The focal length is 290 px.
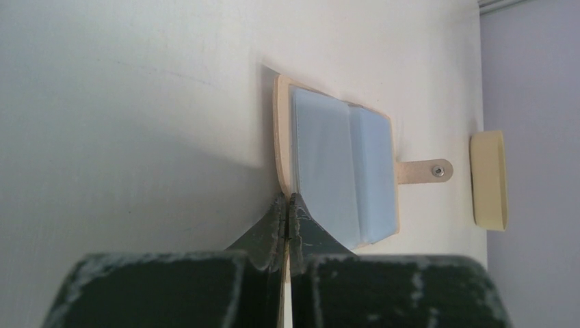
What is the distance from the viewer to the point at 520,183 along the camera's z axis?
659mm

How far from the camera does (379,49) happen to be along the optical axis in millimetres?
262

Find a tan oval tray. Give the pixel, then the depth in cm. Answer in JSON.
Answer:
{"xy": [489, 179], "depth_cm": 50.9}

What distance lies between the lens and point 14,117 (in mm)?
80

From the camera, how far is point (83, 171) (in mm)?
92

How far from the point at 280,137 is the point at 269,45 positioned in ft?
0.170

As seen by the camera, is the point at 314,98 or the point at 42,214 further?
the point at 314,98

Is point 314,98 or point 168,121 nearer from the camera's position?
point 168,121

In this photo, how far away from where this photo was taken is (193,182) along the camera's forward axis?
12.0 cm

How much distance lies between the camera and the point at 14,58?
3.19 inches

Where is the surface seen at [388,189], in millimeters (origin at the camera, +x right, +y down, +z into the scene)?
(73, 18, 220)

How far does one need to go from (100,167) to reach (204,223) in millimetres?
45

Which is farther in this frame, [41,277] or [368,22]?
[368,22]

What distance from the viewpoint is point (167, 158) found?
0.369ft

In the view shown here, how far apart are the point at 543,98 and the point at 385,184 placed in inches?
26.49

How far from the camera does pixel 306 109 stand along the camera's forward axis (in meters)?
0.161

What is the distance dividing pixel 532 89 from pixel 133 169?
33.08 inches

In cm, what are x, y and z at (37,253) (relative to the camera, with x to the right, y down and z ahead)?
(-7.2, 2.5, 8.3)
